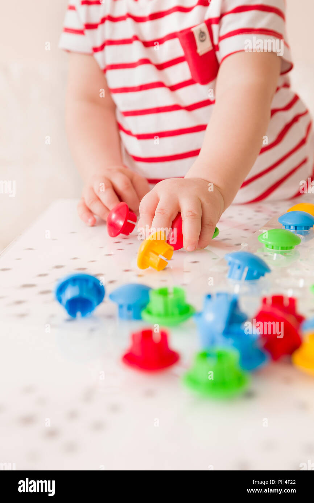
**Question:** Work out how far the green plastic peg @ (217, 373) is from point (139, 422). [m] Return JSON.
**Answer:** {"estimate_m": 0.050}

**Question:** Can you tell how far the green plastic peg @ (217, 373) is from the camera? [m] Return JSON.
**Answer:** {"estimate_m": 0.392}

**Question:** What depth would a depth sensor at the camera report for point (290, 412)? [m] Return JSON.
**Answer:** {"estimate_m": 0.389}

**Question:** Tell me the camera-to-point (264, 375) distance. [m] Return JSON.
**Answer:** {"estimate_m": 0.409}

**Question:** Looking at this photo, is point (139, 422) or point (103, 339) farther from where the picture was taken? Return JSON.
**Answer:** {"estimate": "point (103, 339)"}

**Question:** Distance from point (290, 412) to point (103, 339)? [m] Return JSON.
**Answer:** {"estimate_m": 0.124}

